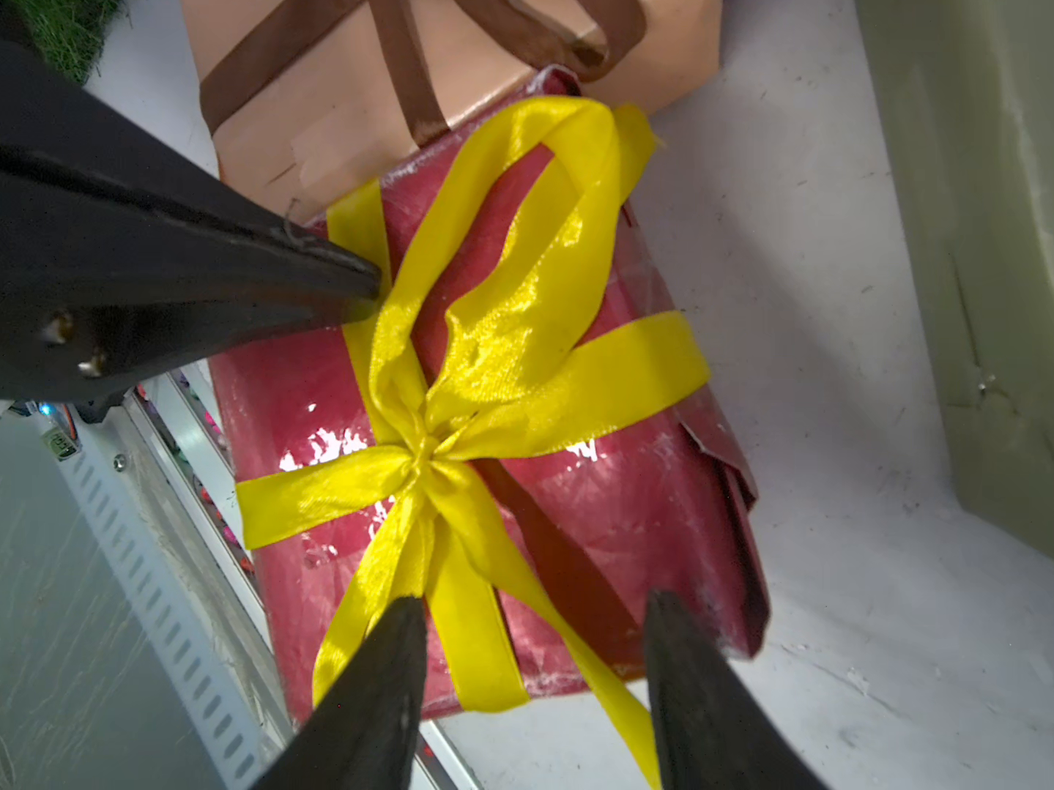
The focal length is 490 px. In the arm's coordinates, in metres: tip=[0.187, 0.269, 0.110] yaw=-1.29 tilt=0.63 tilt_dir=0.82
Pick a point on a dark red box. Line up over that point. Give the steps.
Dark red box: at (632, 511)
Where the gripper would land: (563, 581)
Error right in the picture ≈ 0.016 m
Error up in the picture ≈ 0.016 m
Picture right, in the arm's axes = (cos(yaw), sin(yaw)) = (cos(-1.29), sin(-1.29)) = (0.277, -0.961)
Picture up, in the arm's axes = (-sin(yaw), cos(yaw)) = (0.961, 0.277)
Move = error right × picture right + error up × picture up = 0.016 × (0.277, -0.961) + 0.016 × (0.961, 0.277) = (0.020, -0.011) m
Target = tip + move = (0.187, 0.269) + (0.020, -0.011) = (0.207, 0.258) m
Length of the move = √(0.020² + (-0.011)²) = 0.023 m
Lined up to begin with (within 0.02 m)? 0.023 ≥ 0.02, so no
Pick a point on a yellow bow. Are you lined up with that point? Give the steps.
Yellow bow: at (422, 455)
Where the gripper would land: (563, 581)
Error right in the picture ≈ -0.034 m
Error up in the picture ≈ 0.025 m
Picture right, in the arm's axes = (cos(yaw), sin(yaw)) = (cos(-1.29), sin(-1.29)) = (0.277, -0.961)
Picture up, in the arm's axes = (-sin(yaw), cos(yaw)) = (0.961, 0.277)
Move = error right × picture right + error up × picture up = -0.034 × (0.277, -0.961) + 0.025 × (0.961, 0.277) = (0.015, 0.040) m
Target = tip + move = (0.187, 0.269) + (0.015, 0.040) = (0.202, 0.309) m
Length of the move = √(0.015² + 0.040²) = 0.043 m
Lined up (within 0.02 m)? 0.043 ≥ 0.02, so no
